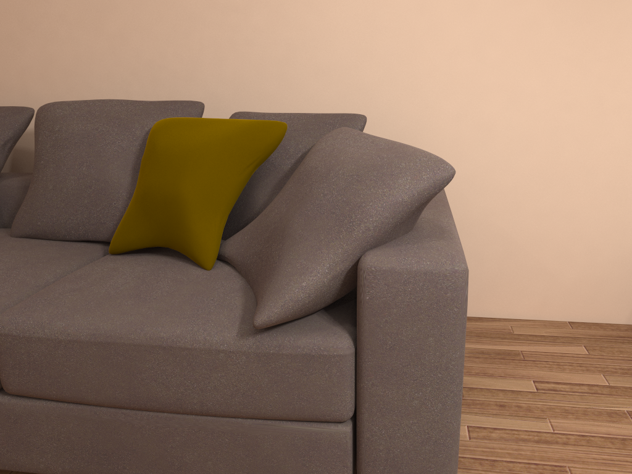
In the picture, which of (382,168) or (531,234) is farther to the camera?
(531,234)

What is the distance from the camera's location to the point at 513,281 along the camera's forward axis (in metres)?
2.71

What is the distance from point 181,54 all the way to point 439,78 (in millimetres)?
1248

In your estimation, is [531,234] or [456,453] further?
[531,234]

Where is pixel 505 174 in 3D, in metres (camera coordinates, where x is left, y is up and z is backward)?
(-0.89, 0.29, -2.57)

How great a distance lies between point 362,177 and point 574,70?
1.54 metres

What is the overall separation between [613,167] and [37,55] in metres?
2.86

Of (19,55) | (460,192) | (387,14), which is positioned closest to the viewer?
(387,14)

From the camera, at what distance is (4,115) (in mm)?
2517

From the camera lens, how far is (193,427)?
4.87 feet

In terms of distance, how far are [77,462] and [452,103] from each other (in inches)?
81.2

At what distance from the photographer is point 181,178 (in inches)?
71.3

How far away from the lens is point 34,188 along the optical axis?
2.26 meters

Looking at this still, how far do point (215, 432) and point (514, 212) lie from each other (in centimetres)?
179

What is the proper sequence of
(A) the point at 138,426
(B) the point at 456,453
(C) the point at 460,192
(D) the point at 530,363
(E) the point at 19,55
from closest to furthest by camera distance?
(B) the point at 456,453 → (A) the point at 138,426 → (D) the point at 530,363 → (C) the point at 460,192 → (E) the point at 19,55

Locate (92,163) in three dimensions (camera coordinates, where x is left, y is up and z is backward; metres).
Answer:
(0.87, 0.29, -2.14)

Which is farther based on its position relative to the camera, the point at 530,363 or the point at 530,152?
the point at 530,152

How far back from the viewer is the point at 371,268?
129 cm

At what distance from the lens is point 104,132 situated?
2.18m

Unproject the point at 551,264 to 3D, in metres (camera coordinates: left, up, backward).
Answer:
(-1.14, -0.13, -2.65)

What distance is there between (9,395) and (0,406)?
0.12ft

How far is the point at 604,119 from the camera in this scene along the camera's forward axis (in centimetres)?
244

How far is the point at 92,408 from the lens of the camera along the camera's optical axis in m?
1.53
